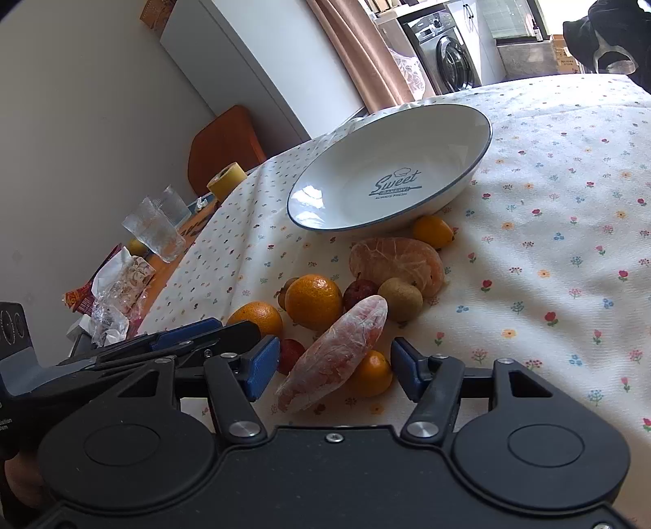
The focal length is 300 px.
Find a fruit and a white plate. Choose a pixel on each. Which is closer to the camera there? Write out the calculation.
Fruit: at (313, 300), depth ≈ 19.0 cm
White plate: at (394, 171), depth ≈ 29.9 cm
Depths: 19.0 < 29.9
Answer: fruit
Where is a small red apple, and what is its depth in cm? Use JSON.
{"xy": [292, 349], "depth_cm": 19.4}
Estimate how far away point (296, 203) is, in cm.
29.0
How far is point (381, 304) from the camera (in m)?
0.155
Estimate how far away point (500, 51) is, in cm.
177.9
